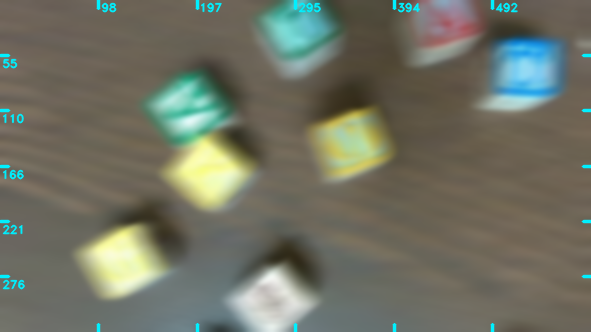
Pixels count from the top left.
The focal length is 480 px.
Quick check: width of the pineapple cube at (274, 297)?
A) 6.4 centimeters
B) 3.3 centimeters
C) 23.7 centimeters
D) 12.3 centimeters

B)

